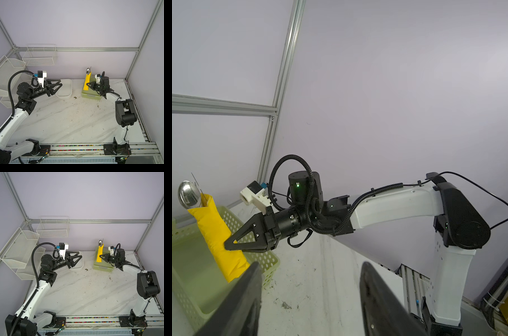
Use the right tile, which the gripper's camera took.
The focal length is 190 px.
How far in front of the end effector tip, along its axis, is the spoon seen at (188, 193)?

~26.4cm

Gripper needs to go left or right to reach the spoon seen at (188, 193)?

left

